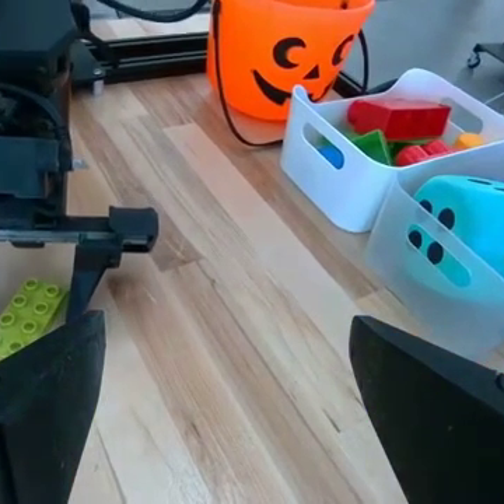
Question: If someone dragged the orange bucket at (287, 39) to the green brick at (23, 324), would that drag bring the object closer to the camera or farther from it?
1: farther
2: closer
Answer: 2

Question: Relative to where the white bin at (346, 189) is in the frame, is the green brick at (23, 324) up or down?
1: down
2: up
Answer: 1

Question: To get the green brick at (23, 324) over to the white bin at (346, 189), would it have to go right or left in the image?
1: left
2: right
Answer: 2

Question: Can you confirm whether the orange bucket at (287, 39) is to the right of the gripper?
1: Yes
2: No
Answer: 1

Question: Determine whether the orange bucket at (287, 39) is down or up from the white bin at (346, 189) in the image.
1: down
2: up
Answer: 2

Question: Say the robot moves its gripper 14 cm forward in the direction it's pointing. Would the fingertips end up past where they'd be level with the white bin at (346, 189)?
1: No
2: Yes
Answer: 1

